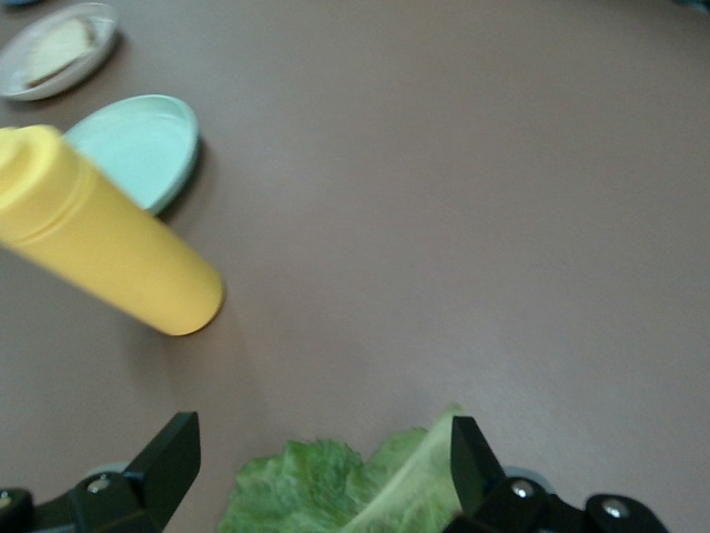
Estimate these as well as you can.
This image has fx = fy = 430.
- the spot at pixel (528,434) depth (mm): 245
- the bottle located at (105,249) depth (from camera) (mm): 236
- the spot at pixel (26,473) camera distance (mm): 318
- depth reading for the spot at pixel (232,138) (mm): 441
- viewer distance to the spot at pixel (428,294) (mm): 302
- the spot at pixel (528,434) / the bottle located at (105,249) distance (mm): 260
